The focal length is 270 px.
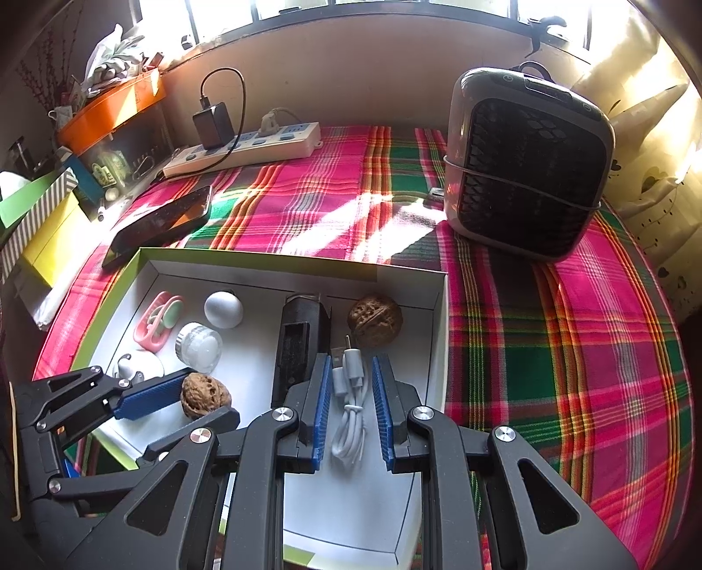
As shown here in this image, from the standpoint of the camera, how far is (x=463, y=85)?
11.7cm

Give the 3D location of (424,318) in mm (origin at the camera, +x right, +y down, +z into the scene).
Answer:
(45, 14, 157)

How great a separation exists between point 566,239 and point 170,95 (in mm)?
685

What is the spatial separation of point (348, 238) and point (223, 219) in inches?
5.27

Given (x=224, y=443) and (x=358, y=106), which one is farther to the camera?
(x=358, y=106)

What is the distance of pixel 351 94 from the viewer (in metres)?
0.352

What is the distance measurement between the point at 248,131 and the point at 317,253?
1.314ft

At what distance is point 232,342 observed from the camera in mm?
160

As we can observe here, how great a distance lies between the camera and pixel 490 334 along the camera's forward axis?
0.150m

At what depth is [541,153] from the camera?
0.372 ft

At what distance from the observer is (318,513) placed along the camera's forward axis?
9.9cm

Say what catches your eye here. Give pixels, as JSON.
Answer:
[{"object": "white cable", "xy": [348, 412]}]

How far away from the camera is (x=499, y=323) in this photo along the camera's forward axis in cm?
15.3

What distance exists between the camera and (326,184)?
259 millimetres

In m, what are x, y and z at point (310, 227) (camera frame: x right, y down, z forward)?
(-0.032, -0.055, 0.219)

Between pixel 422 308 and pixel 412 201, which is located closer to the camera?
pixel 422 308

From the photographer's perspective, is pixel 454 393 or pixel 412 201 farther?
pixel 412 201

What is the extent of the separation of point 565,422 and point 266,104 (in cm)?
57.2
